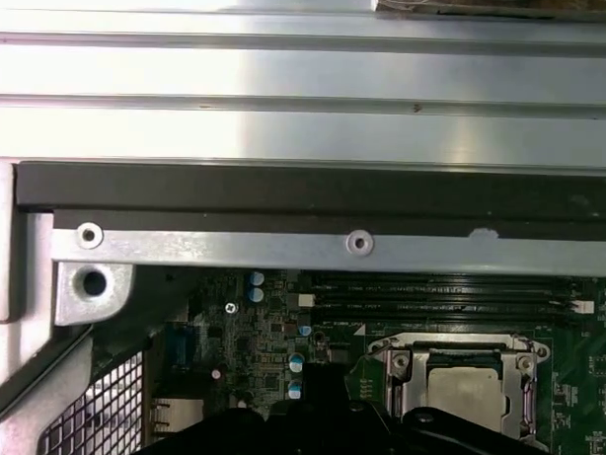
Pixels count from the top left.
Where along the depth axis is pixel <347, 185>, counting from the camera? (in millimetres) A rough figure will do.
72 mm.
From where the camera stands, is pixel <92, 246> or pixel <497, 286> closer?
Pixel <92, 246>.
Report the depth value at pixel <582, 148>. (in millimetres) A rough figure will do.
250 mm.
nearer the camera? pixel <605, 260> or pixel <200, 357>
Pixel <605, 260>.
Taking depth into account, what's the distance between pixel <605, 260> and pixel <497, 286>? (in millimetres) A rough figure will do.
158 mm.
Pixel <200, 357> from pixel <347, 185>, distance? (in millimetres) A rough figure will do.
178 mm.
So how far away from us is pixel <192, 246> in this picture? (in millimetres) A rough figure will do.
72 mm.
